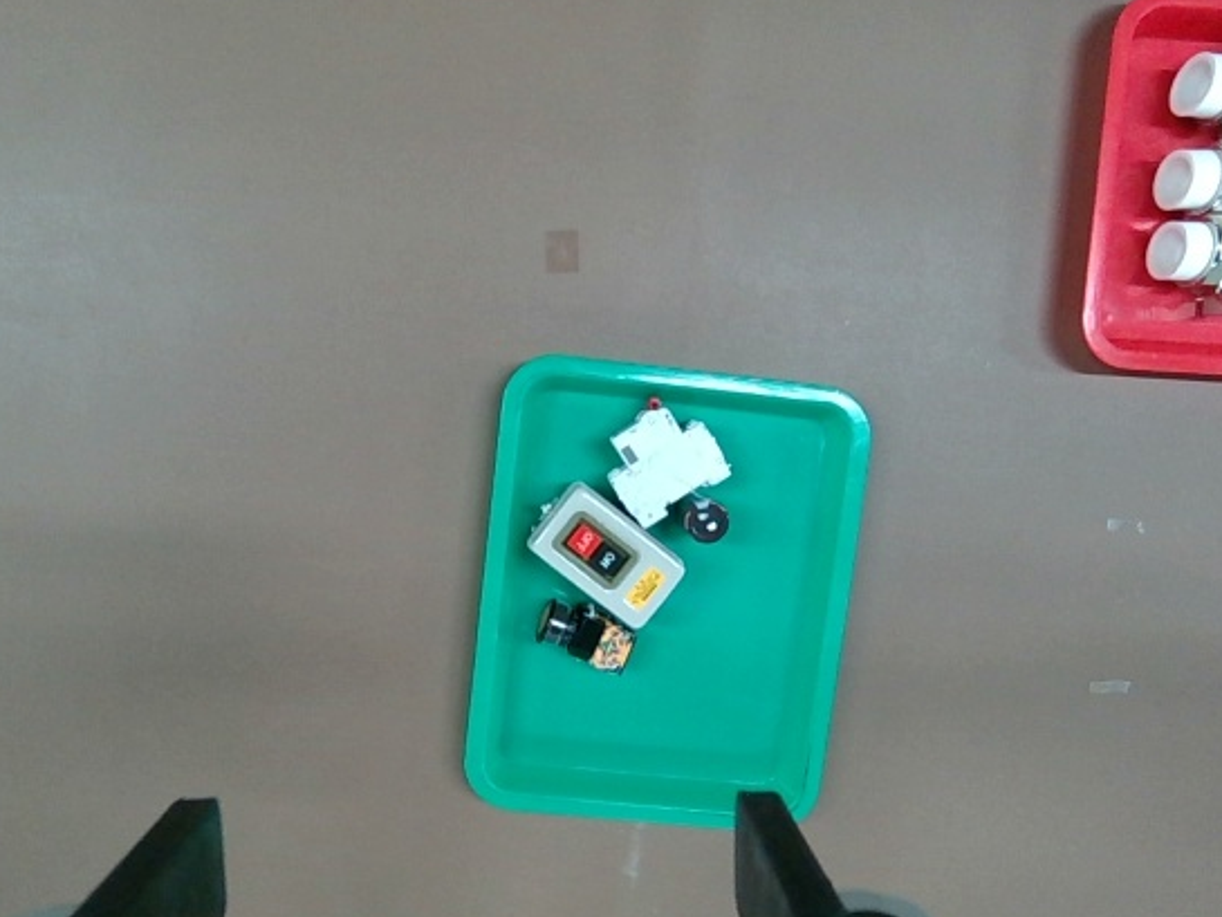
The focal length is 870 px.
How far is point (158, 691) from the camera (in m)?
0.644
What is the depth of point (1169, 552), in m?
0.662
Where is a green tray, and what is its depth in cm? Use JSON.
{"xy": [723, 698], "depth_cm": 65.7}
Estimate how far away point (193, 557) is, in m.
0.634
